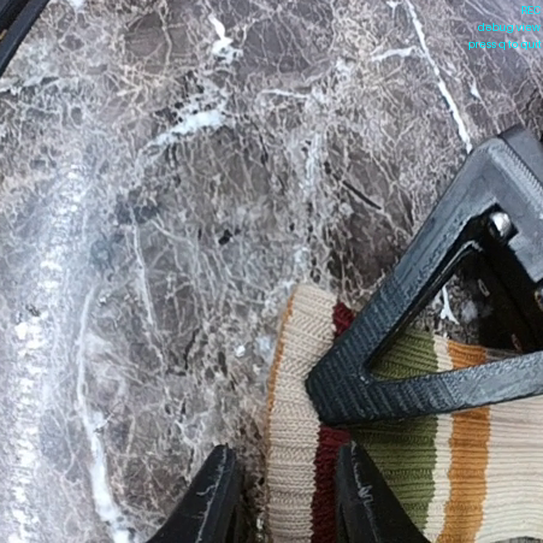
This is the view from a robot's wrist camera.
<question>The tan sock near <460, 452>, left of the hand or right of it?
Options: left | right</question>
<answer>right</answer>
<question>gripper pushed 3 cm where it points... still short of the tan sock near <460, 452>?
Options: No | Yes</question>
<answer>No</answer>
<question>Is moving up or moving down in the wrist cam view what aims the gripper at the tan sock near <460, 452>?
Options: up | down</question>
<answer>down</answer>
